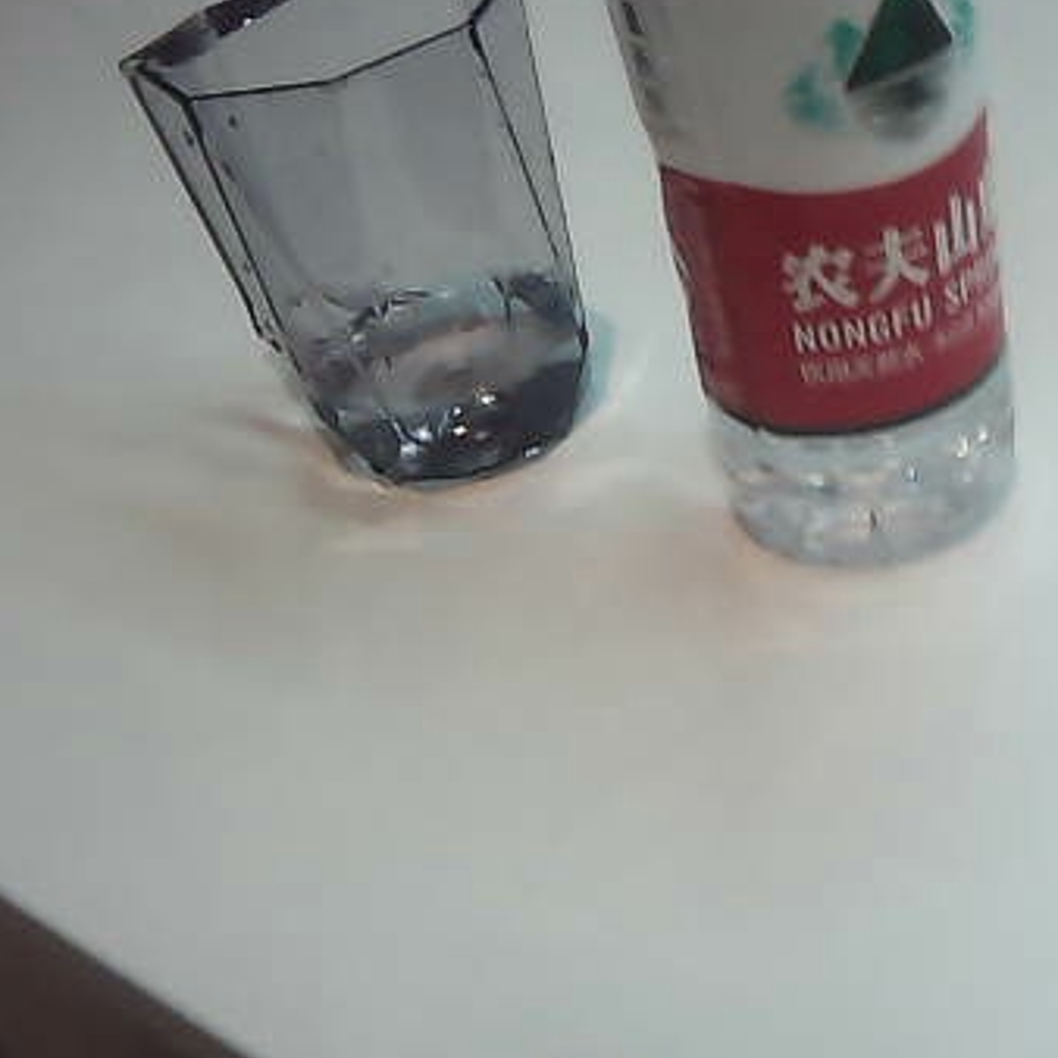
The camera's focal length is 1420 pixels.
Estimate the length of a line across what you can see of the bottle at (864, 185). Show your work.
True size ≈ 5.7 cm
Opposite edges: (666, 202), (987, 176)
Size in pixels = sqrt((987 - 666)^2 + (202 - 176)^2) = 322 px
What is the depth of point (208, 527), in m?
0.351
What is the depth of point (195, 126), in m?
0.283
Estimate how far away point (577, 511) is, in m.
0.328
